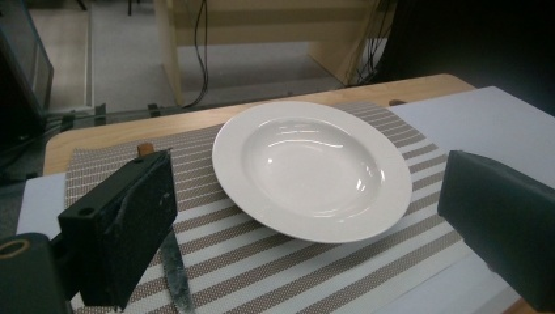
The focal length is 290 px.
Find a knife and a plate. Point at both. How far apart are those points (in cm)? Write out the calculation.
Knife: at (174, 274), depth ≈ 22.5 cm
Plate: at (314, 170), depth ≈ 32.7 cm
Offset across the image ≈ 14.6 cm
Depth offset = 32.7 - 22.5 = 10.2 cm
Straight-line distance = sqrt(offset across the image^2 + depth offset^2) = sqrt(14.6^2 + 10.2^2) = 17.8 cm
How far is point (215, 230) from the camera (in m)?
0.260
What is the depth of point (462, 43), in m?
1.052
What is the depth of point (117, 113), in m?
1.475
